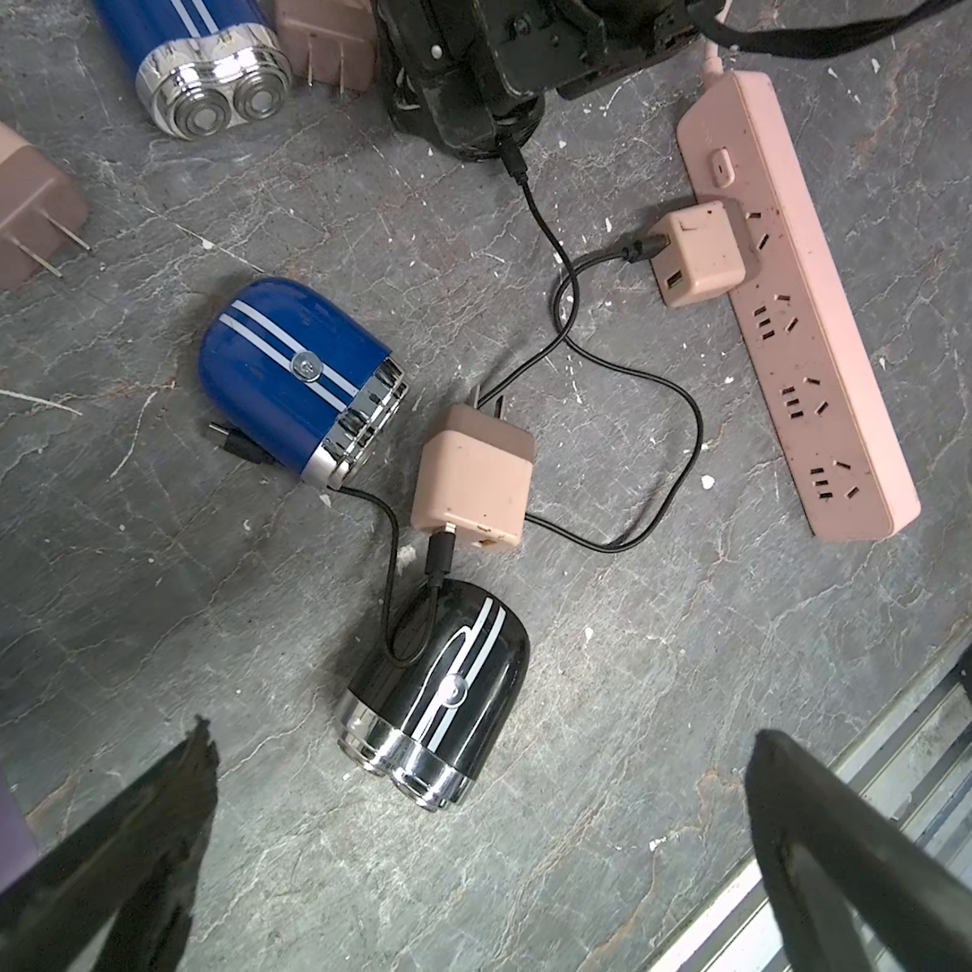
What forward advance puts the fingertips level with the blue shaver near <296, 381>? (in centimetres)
11.8 centimetres
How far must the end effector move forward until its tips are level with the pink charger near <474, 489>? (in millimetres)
113 millimetres
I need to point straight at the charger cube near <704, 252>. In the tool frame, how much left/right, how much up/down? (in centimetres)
10.9 centimetres to the right, 5.5 centimetres up
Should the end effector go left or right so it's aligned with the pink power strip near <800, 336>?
right
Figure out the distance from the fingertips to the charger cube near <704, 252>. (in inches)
9.9 inches
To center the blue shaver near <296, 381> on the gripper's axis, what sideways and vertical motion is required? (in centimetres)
6.4 centimetres to the left, 2.7 centimetres up
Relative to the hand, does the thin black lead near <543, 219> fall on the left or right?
right
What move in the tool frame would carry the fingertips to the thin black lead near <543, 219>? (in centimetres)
3.1 centimetres to the right, 6.8 centimetres up, 22.6 centimetres forward
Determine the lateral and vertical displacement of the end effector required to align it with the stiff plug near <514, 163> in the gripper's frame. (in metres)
0.015 metres to the right, 0.091 metres up
